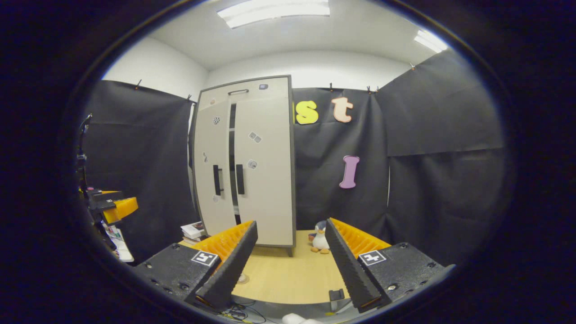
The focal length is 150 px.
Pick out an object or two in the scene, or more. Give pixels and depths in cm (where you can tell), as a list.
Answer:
- cabinet (270,180): 62.5 cm
- table (288,278)
- toy penguin (320,238): 77.7 cm

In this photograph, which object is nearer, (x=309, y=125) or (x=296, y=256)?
(x=296, y=256)

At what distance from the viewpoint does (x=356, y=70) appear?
1.099 meters

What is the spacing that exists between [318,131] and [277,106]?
62.5 cm

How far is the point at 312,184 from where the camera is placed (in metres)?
1.161

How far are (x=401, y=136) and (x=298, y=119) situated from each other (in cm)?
87.4

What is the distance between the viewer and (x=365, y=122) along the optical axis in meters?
1.069

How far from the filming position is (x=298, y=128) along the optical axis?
3.792ft

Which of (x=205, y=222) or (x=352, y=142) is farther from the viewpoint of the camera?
(x=352, y=142)

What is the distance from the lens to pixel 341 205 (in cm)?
113.2

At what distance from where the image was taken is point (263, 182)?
0.627 metres

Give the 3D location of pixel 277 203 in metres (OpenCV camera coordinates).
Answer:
(-0.047, 0.196, 0.634)

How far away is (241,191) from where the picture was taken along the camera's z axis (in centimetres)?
62.4

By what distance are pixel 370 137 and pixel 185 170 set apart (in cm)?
170.2

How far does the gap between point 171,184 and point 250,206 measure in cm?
86.4

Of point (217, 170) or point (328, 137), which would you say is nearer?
point (217, 170)

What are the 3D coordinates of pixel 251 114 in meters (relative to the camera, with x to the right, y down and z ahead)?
(-0.167, -0.258, 0.604)

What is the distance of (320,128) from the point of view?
114.3 centimetres
